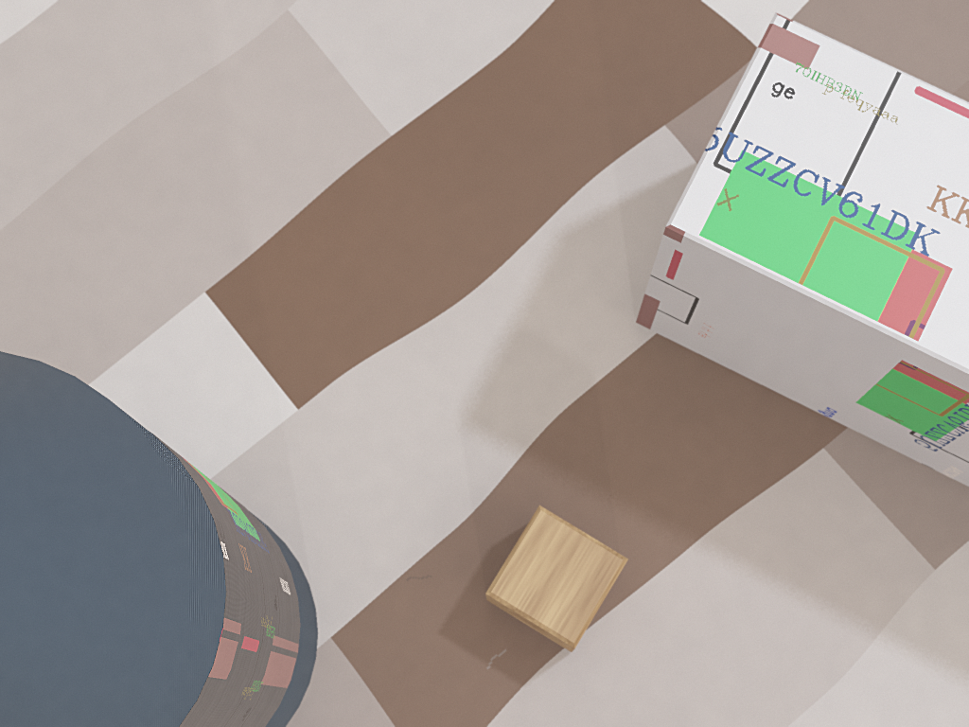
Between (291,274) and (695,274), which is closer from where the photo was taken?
(695,274)

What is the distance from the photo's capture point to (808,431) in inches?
18.24

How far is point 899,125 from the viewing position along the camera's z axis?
1.251 ft

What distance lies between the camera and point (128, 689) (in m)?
0.262

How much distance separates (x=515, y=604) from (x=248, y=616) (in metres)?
0.110

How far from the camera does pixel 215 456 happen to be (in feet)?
1.523

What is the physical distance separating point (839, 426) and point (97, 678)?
0.261 metres

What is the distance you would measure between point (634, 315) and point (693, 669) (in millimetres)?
97

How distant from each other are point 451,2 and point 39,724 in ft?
0.959

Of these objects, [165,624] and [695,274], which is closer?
[165,624]

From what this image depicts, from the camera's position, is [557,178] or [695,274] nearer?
[695,274]

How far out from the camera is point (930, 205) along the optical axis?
377 millimetres

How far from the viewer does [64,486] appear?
0.249 m

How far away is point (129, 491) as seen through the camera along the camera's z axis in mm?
263

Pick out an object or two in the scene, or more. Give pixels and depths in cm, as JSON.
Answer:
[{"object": "cube", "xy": [555, 578], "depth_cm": 43.0}]

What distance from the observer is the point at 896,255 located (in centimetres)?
37.5

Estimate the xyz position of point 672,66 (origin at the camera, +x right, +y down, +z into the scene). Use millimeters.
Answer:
(53, -84, 485)

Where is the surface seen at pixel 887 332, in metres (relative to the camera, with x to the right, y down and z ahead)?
(0.088, -0.007, 0.372)
